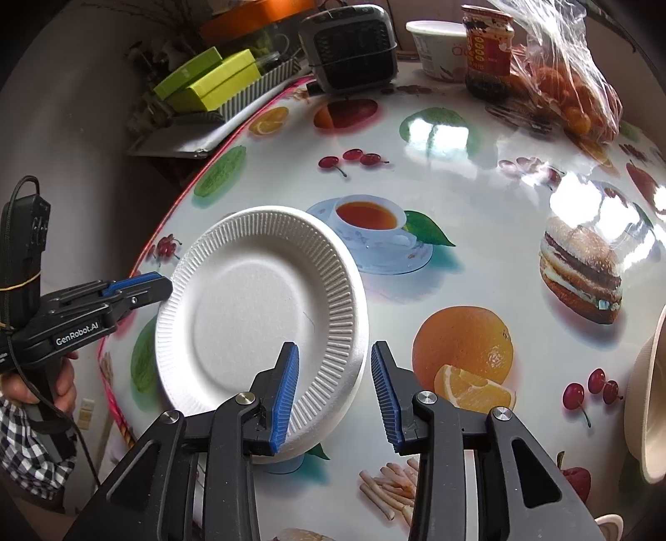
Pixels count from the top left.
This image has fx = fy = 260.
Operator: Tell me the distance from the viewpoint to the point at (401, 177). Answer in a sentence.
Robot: From the lens, the point at (401, 177) is about 19.9 centimeters away.
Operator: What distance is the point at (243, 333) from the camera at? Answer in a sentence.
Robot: The point at (243, 333) lies at roughly 16.6 centimeters from the camera.
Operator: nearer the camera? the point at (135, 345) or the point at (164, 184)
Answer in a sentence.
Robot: Between the point at (135, 345) and the point at (164, 184), the lens is nearest to the point at (135, 345).
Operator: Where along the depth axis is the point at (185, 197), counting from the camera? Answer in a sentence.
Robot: The point at (185, 197) lies at roughly 29.4 centimeters from the camera.
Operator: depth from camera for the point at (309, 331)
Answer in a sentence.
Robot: The depth of the point at (309, 331) is 15.3 centimeters.
